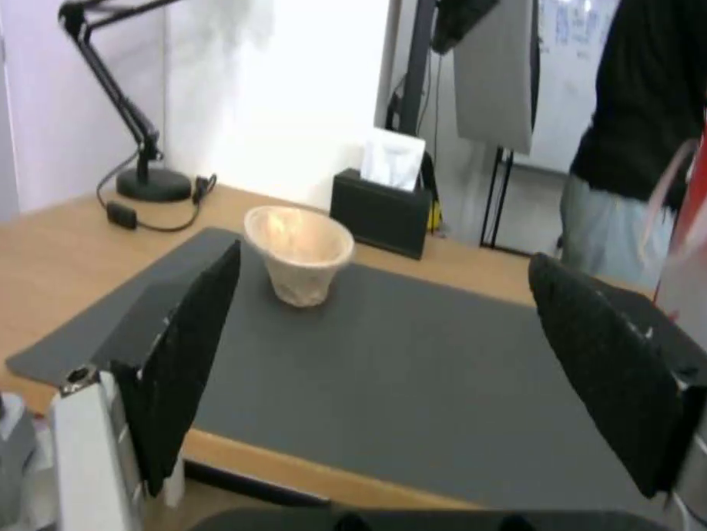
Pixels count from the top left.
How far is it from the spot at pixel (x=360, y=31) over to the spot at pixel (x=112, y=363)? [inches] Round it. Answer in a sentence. My estimate is 34 inches.
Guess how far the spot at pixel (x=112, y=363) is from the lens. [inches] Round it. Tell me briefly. Around 3 inches.
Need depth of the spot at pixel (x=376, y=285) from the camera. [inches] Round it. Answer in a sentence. It's 24 inches away.
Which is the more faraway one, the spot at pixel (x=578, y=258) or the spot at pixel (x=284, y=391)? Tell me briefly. The spot at pixel (x=578, y=258).
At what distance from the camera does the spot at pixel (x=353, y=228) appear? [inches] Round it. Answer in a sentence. I'd say 30 inches.
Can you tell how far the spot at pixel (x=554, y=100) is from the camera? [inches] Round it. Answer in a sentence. I'd estimate 104 inches.
